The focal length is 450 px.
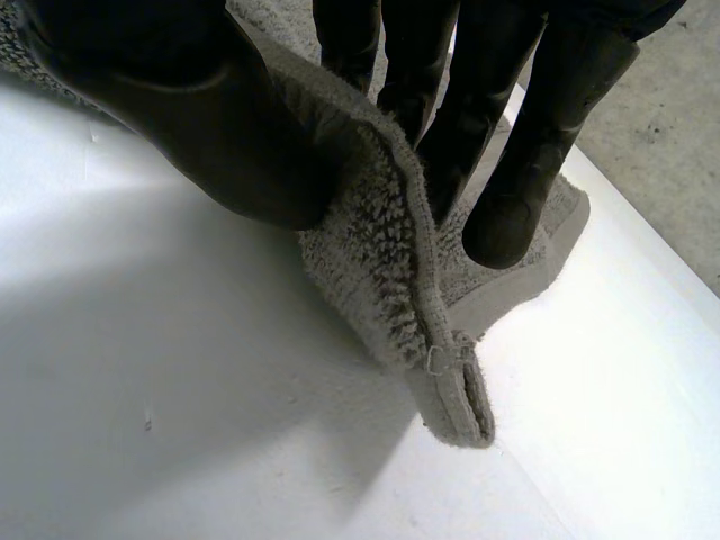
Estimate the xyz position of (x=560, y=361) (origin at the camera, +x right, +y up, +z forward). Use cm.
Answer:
(9.9, -4.6, 21.3)

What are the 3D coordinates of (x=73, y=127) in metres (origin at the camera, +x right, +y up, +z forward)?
(-0.083, 0.041, 0.130)

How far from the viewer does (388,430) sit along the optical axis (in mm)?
132

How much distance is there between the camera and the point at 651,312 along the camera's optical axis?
13.57 inches

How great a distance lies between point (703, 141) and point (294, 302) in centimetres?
60.7

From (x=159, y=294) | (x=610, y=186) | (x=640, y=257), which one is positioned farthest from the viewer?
(x=610, y=186)

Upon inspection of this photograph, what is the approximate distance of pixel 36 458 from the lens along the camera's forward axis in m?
0.086

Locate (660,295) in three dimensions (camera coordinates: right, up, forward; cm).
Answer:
(27.1, -2.6, 39.1)

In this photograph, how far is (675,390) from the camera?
0.910 ft

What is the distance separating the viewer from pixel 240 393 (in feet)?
0.372

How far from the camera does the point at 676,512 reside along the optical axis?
0.197 metres

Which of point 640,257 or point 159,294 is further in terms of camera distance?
point 640,257

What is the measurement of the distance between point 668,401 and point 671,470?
60mm

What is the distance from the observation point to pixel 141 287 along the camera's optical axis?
114 mm

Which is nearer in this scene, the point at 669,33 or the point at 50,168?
the point at 50,168

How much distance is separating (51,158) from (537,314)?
21.3 centimetres

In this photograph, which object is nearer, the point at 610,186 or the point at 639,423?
the point at 639,423

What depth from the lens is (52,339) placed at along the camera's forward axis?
9.8 centimetres

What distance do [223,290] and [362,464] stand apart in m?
0.062

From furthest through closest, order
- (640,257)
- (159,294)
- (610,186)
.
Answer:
1. (610,186)
2. (640,257)
3. (159,294)

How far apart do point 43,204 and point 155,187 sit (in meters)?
0.030

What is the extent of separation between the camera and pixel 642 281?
38.3 cm

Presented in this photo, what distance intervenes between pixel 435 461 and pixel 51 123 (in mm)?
152
